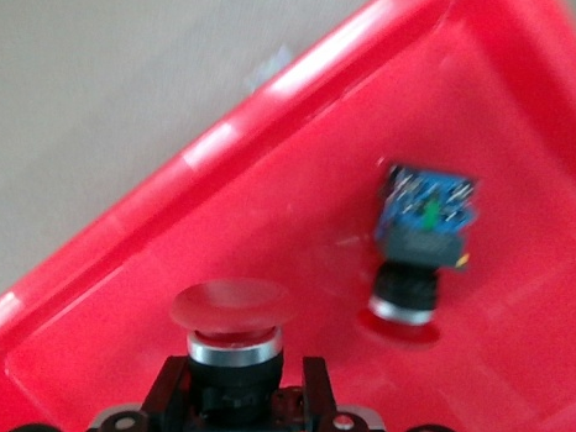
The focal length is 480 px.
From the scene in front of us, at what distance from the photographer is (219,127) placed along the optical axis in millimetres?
188

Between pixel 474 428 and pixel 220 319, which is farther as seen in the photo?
pixel 474 428

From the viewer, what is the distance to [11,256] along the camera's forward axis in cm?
23.4

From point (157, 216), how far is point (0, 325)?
8.7cm

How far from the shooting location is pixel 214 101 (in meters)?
0.215

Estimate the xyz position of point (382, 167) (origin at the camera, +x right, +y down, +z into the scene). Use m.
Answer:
(0.043, -0.023, 0.220)

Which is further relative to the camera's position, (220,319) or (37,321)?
(37,321)

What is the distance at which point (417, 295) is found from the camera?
8.03 inches

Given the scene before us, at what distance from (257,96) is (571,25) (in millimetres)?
121

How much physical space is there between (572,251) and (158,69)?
21.0cm

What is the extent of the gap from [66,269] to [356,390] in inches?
6.01

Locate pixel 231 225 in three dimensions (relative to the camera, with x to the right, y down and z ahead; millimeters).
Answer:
(-27, 4, 227)

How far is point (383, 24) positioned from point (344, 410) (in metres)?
0.135

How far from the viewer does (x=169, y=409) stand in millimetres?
129

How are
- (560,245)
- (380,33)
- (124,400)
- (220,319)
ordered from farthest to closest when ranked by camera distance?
(124,400), (560,245), (380,33), (220,319)

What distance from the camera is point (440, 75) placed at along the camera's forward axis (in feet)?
0.690

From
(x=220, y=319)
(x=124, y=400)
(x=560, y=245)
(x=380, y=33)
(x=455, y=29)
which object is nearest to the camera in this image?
(x=220, y=319)

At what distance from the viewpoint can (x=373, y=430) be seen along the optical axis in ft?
0.408

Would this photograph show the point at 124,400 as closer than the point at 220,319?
No

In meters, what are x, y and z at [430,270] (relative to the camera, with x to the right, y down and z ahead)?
(0.061, 0.023, 0.207)

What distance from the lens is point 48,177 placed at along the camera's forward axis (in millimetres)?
224

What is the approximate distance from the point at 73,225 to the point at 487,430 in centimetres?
23.4

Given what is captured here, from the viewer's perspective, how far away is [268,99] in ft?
0.607
